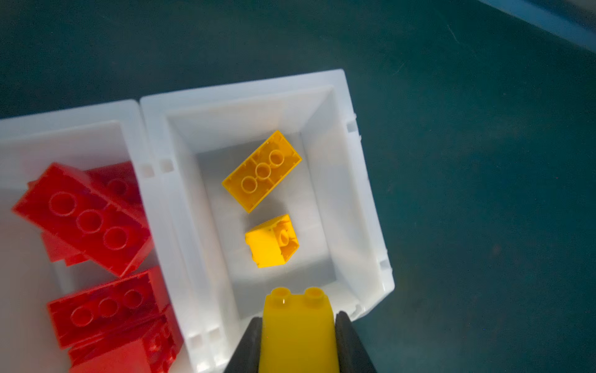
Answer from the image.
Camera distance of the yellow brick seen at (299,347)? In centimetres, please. 7.5cm from the camera.
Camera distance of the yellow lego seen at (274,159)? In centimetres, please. 17.9cm from the camera.
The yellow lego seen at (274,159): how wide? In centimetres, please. It's about 3.2cm across.
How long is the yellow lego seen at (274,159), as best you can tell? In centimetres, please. It measures roughly 6.3cm.
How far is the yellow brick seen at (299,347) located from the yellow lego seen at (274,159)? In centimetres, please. That's roughly 13.5cm.
